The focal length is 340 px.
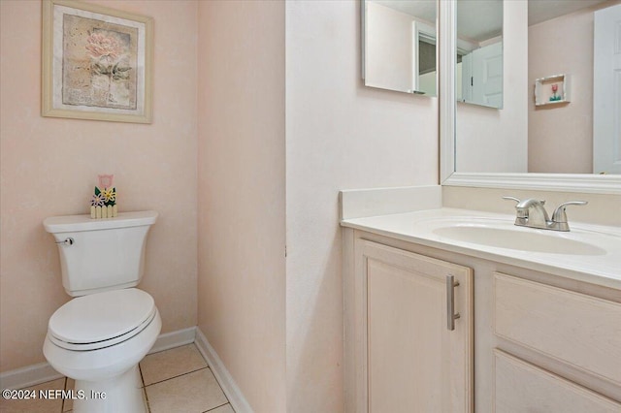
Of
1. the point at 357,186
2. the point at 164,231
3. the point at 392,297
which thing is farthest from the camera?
the point at 164,231

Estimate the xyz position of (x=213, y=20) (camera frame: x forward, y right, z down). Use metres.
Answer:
(1.63, -0.47, -0.90)

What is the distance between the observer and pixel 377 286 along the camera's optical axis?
105 centimetres

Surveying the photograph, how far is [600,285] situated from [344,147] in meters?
0.79

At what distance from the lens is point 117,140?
1.72m

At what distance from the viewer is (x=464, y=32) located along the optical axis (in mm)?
1463

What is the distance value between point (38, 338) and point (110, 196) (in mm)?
746

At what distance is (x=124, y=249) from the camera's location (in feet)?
5.15

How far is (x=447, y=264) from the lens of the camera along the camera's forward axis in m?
0.84

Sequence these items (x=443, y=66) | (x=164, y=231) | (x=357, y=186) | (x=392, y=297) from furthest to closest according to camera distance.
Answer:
(x=164, y=231) > (x=443, y=66) > (x=357, y=186) > (x=392, y=297)

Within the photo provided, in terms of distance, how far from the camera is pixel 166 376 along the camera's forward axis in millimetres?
1631

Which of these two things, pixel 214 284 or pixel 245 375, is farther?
pixel 214 284

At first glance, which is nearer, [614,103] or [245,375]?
[614,103]

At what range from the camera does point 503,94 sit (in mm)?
1391

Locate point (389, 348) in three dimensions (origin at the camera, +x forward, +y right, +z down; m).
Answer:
(1.02, 0.24, 0.43)

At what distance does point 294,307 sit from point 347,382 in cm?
36

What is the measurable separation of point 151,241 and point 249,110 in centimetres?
101

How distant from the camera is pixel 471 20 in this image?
4.79ft

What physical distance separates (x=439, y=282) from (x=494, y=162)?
77 cm

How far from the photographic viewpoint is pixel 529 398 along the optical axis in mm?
680

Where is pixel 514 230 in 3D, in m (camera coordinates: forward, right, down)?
(1.07, 0.65, 0.08)

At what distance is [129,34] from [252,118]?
3.36 ft
